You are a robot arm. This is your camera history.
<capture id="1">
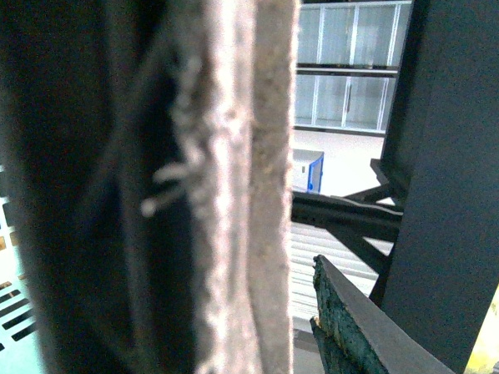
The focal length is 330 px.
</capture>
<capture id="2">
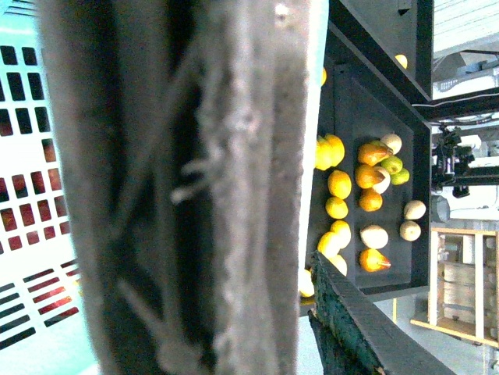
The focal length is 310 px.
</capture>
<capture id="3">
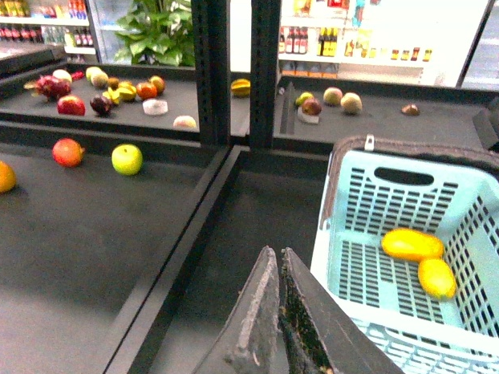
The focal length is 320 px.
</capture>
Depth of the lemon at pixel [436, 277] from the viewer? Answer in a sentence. The lemon at pixel [436, 277] appears at a camera distance of 55.9 cm.
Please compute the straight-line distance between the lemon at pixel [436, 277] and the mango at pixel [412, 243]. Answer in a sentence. From the lemon at pixel [436, 277] to the mango at pixel [412, 243] it is 8.1 cm.
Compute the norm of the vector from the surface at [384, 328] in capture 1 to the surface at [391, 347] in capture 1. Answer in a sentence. The surface at [384, 328] in capture 1 and the surface at [391, 347] in capture 1 are 0.5 cm apart.
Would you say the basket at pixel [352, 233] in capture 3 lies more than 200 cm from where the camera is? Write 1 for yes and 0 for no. 0
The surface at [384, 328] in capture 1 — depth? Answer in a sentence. Looking through the camera, the surface at [384, 328] in capture 1 is about 6.9 cm away.
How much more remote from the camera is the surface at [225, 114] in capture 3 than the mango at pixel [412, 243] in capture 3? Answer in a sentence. The offset in depth of the surface at [225, 114] in capture 3 relative to the mango at pixel [412, 243] in capture 3 is 29.0 cm.
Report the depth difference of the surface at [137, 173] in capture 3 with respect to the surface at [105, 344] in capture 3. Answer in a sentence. The depth gap between the surface at [105, 344] in capture 3 and the farther surface at [137, 173] in capture 3 is 48.9 cm.
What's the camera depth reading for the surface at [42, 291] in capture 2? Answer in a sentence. The surface at [42, 291] in capture 2 is at a depth of 26.7 cm.
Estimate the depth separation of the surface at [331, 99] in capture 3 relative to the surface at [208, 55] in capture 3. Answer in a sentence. Behind the surface at [208, 55] in capture 3, at a greater camera distance, sits the surface at [331, 99] in capture 3, by 61.3 cm.
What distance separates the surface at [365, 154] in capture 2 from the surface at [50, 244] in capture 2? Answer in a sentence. The Euclidean distance from the surface at [365, 154] in capture 2 to the surface at [50, 244] in capture 2 measures 87.0 cm.
